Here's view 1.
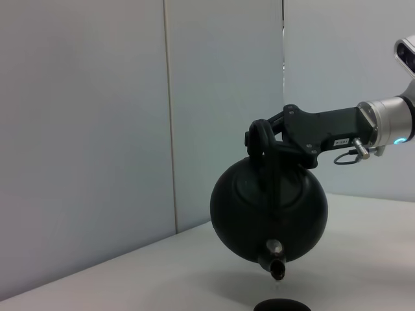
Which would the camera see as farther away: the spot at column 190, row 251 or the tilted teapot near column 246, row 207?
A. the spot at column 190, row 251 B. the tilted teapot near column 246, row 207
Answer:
A
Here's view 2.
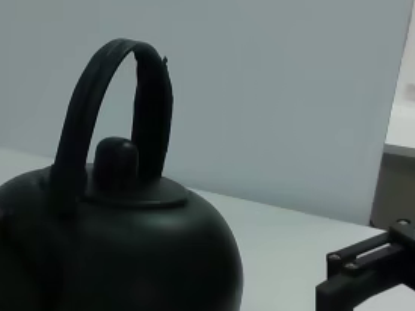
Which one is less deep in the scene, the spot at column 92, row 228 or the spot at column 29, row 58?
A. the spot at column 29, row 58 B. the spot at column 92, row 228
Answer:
B
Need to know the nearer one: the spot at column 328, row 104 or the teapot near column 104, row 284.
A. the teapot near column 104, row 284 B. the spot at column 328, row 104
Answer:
A
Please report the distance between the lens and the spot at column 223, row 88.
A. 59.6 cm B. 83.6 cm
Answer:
B
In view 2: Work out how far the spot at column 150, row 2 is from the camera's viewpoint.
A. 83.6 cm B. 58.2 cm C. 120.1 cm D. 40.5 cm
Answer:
A
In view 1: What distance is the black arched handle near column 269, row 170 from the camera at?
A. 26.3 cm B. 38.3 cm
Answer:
B
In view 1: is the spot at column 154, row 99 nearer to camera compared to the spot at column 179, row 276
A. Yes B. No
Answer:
B
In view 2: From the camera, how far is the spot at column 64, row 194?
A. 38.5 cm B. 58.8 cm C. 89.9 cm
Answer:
A
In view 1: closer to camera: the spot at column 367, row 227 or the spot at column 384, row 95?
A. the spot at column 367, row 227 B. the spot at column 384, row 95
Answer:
A
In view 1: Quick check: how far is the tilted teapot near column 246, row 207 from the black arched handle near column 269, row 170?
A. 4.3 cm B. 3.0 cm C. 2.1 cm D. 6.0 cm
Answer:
A
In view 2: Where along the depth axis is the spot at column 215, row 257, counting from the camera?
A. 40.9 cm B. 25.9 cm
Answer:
A
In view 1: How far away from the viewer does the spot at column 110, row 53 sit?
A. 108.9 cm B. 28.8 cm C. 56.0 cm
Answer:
C
